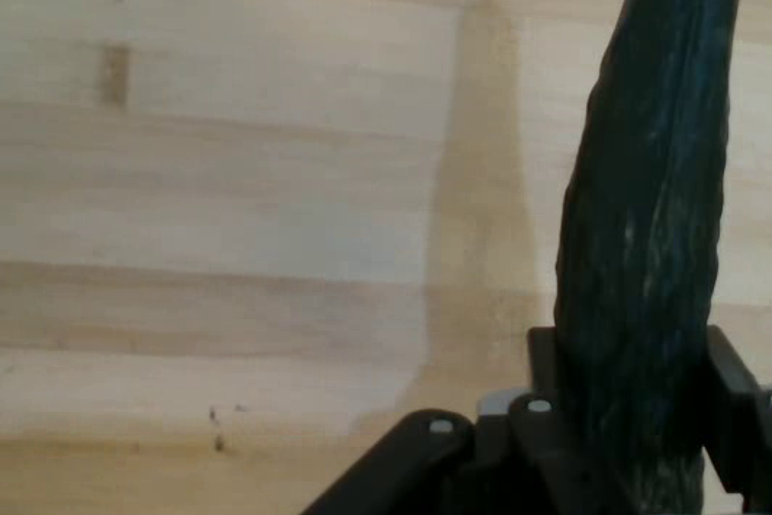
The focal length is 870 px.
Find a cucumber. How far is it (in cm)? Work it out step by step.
Location: (655, 198)
Endpoints: (568, 184), (723, 197)
Apparent size = sqrt((723 - 568)^2 + (197 - 184)^2) = 156 px
Actual size ≈ 2.8 cm
Depth = focal length * actual size / apparent size = 870 * 2.8 / 156 = 15.6 cm
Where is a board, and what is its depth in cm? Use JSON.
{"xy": [218, 213], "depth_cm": 26.8}
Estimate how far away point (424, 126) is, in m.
0.29
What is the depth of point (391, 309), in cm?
26.8
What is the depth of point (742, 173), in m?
0.31
